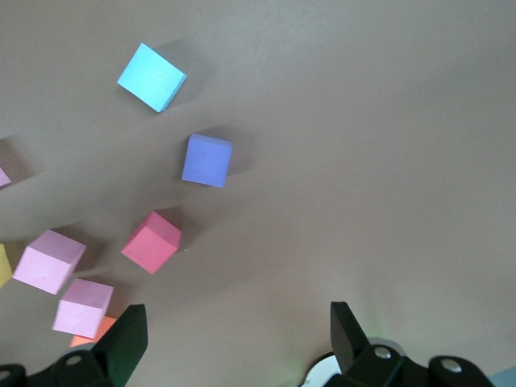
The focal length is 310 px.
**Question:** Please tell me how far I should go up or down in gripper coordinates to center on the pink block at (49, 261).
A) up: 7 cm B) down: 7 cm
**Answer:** B

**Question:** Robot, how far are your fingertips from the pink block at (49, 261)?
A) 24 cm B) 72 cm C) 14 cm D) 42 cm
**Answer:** D

